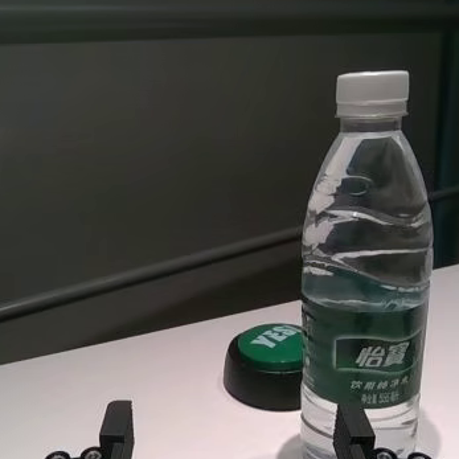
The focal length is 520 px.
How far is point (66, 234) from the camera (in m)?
0.928
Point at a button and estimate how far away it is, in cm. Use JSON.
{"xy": [269, 355], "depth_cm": 38.6}
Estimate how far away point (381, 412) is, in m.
0.266
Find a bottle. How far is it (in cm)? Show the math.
Position in the image: (367, 290)
Edge pixels: (300, 288), (428, 291)
Span in the image = √((428 − 300)² + (291 − 288)²) = 128 px
Actual span ≈ 6.2 cm
Depth = focal length × actual span / span in the image = 520 × 6.2 / 128 = 25.2 cm
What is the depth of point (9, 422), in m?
0.390
